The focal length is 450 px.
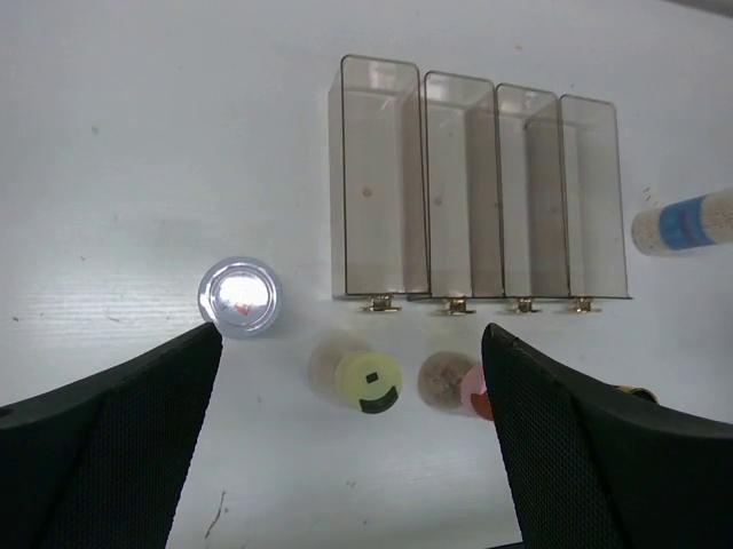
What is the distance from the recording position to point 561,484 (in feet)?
0.282

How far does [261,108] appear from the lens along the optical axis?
1.465 feet

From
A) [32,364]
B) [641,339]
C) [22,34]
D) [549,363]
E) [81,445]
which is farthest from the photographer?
[641,339]

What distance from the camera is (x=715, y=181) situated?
0.636 m

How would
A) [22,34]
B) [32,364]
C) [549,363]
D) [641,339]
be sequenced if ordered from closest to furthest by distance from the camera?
[549,363] < [32,364] < [22,34] < [641,339]

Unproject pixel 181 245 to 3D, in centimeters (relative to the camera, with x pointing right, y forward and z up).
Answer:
(-16.9, 41.1, 3.1)

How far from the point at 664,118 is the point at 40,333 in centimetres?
77.7

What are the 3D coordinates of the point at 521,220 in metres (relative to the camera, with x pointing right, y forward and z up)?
(0.182, 0.528, 0.069)

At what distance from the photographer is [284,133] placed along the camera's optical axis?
0.451 meters

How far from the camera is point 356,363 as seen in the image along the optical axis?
34.1 centimetres

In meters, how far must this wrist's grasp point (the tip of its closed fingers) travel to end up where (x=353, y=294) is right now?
0.285

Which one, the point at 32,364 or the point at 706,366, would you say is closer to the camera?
the point at 32,364

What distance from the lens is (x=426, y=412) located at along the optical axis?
1.532ft

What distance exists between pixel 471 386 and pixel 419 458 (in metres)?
0.124

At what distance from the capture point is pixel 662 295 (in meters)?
0.583

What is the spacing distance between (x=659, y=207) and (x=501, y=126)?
0.840ft

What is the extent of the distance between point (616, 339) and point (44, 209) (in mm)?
624

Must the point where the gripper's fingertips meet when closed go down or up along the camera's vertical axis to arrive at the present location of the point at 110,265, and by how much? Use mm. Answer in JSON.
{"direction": "up", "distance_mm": 28}

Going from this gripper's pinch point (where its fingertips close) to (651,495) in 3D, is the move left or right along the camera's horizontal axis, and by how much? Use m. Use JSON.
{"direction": "right", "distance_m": 0.044}

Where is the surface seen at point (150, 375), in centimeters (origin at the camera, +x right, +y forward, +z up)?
(-4.9, 10.2, -2.2)

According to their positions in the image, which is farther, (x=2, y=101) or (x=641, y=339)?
(x=641, y=339)

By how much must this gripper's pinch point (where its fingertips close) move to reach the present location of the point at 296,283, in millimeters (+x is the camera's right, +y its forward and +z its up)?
(-63, 290, 12)

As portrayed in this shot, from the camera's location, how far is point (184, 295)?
0.407m

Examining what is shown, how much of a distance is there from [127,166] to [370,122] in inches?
9.54

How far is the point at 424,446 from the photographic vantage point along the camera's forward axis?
462 mm

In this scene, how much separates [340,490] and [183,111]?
0.392 meters
